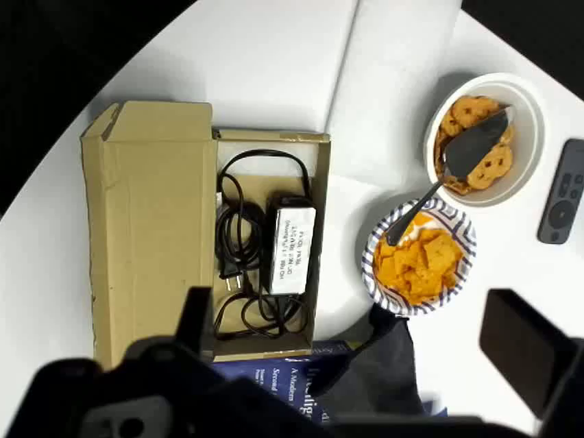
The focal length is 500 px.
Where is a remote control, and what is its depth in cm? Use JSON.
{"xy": [580, 149], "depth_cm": 64.3}
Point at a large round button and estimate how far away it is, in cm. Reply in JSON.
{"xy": [562, 213], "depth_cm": 66.5}
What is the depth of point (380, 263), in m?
0.616
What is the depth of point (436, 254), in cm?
62.9
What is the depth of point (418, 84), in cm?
57.7
